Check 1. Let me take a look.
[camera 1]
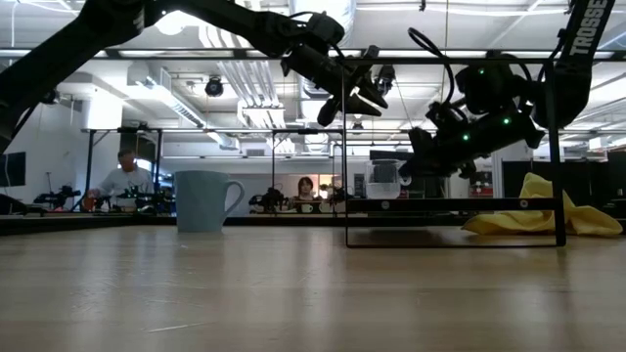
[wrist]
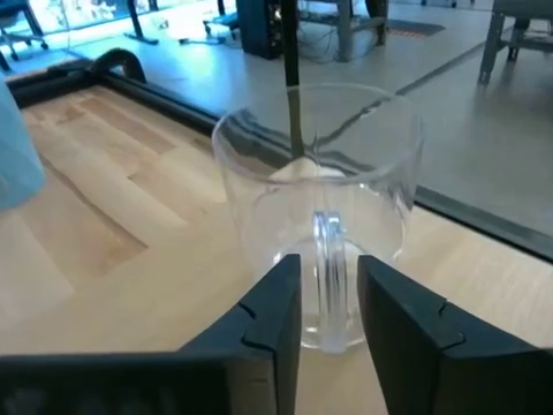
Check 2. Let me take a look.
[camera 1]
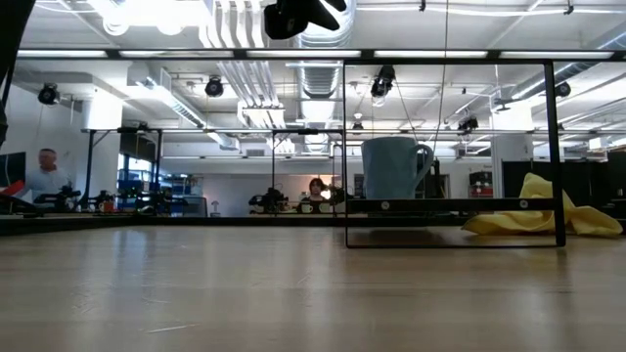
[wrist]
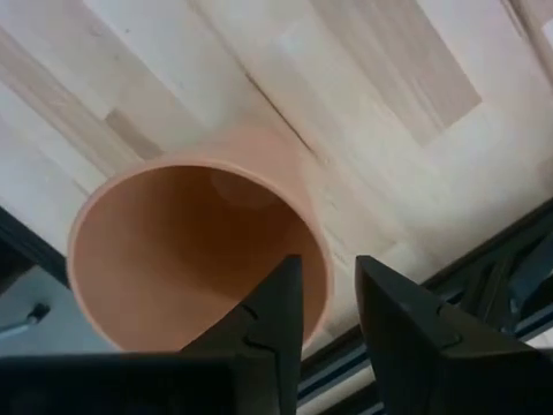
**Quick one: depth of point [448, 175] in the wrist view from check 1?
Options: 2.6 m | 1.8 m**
1.8 m

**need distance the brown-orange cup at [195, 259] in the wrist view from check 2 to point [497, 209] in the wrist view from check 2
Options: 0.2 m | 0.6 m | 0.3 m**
0.2 m

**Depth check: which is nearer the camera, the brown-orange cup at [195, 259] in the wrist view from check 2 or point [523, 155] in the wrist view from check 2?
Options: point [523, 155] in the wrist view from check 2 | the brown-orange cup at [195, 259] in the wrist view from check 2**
the brown-orange cup at [195, 259] in the wrist view from check 2

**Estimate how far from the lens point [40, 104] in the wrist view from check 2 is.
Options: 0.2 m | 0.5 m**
0.2 m

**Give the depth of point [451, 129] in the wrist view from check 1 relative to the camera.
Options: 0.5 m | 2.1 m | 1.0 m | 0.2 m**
2.1 m

